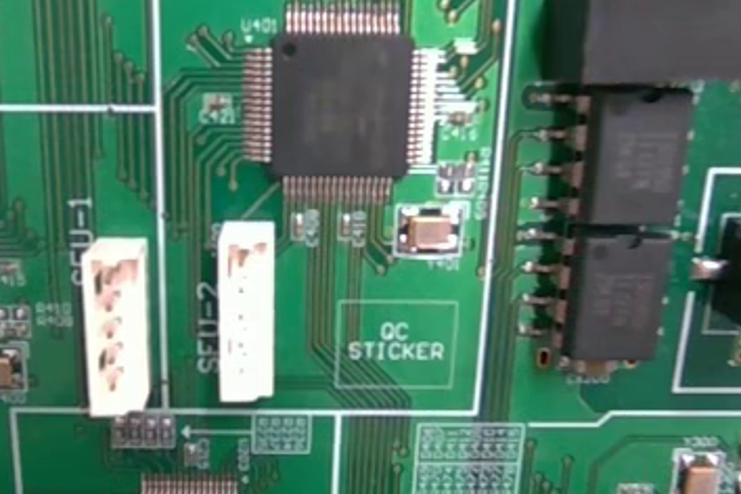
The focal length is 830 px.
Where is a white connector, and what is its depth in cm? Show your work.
Position in the image: (243, 256)
Opposite edges: (247, 222), (247, 400)
Apparent span = 400 - 222 = 178 px
Physical span ≈ 1.3 cm
Depth = focal length · physical span / apparent span = 830 · 1.3 / 178 = 6.1 cm
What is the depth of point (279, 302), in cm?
6.3
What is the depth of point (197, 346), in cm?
6.4
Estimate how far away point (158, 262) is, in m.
0.06
